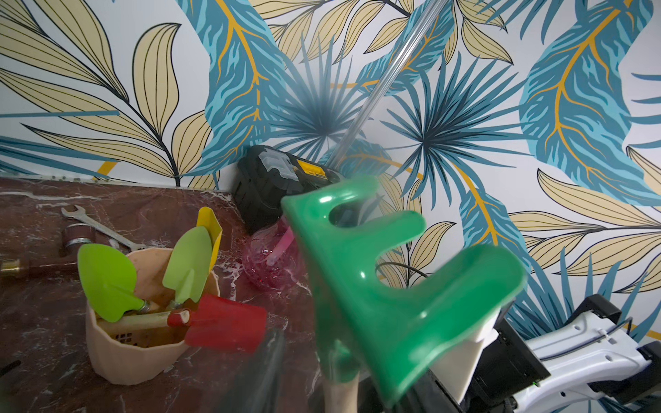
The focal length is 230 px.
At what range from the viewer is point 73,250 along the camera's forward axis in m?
0.356

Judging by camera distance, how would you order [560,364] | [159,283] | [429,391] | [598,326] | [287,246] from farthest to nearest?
[287,246] → [159,283] → [598,326] → [560,364] → [429,391]

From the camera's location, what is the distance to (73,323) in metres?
0.318

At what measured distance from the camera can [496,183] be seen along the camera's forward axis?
655 mm

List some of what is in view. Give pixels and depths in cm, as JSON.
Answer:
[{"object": "yellow scoop", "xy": [209, 225], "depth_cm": 33.1}, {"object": "red shovel", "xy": [225, 327], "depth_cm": 29.6}, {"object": "broader lime-green trowel", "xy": [107, 282], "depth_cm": 27.3}, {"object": "wrench", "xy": [100, 228], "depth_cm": 41.8}, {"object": "slimmer lime-green trowel", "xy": [187, 264], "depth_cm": 33.7}, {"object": "peach pot", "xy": [121, 354], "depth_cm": 24.5}]

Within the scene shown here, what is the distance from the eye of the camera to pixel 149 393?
313 millimetres

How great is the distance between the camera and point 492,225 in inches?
26.05

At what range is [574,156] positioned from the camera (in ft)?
1.838

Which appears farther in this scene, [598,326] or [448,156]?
[448,156]

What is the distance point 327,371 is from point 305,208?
0.057m

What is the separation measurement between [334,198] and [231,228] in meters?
0.595

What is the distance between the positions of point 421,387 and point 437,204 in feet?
2.493

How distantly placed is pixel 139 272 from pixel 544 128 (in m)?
0.909

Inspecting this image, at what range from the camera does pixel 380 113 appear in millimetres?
878

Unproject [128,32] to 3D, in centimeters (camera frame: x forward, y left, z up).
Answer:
(40.0, 35.0, 28.1)

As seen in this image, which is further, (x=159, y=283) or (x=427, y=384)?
(x=159, y=283)

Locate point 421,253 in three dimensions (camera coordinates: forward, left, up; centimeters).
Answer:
(78.2, -30.8, -15.2)

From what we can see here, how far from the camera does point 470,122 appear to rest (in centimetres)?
69.5
